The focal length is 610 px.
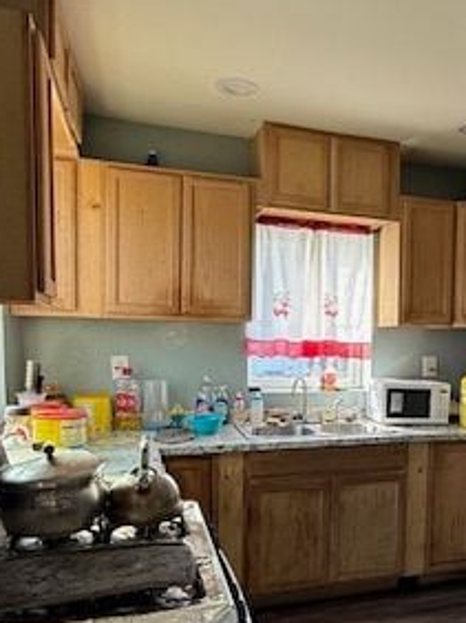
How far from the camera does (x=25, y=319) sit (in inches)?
131

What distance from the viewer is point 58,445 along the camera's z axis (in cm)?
267

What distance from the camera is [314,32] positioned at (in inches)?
92.1

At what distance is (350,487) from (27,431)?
1.51 metres

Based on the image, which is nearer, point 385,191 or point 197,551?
point 197,551

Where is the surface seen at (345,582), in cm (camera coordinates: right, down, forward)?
(59, 142, 297)

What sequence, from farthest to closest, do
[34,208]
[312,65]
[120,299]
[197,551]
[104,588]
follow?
1. [120,299]
2. [312,65]
3. [34,208]
4. [197,551]
5. [104,588]

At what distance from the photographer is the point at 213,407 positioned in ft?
11.0

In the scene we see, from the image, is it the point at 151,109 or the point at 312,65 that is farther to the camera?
the point at 151,109

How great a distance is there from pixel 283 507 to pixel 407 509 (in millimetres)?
700

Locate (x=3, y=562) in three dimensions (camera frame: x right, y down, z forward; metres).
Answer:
(-0.44, 0.50, 1.24)

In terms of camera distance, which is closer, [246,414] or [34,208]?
[34,208]

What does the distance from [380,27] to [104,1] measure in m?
0.94

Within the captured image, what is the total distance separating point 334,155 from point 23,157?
2014 mm

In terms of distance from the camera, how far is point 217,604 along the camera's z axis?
1095 mm

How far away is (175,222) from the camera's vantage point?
10.5ft

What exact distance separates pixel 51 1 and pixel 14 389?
5.83 ft

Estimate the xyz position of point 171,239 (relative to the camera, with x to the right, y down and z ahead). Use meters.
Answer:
(-0.27, -0.33, 3.19)

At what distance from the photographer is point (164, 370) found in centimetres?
344

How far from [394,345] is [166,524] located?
2.56 meters

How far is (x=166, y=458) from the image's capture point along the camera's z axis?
110 inches

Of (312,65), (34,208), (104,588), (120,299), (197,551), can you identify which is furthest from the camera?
(120,299)

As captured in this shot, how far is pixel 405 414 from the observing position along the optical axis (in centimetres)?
340
